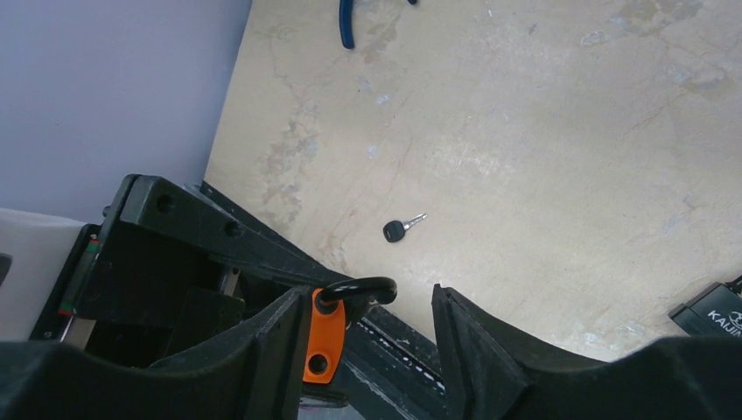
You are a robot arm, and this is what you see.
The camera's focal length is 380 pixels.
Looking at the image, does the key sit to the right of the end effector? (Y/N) Y
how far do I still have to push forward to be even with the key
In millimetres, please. 240 mm.
